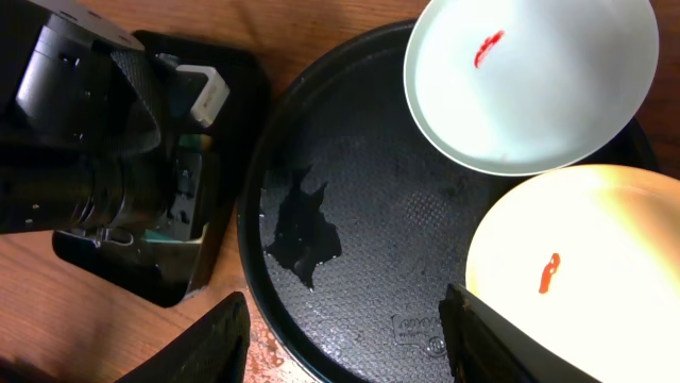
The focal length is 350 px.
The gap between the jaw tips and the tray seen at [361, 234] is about 0.24 meters.
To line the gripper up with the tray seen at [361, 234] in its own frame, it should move 0.02 meters right and 0.10 meters down.
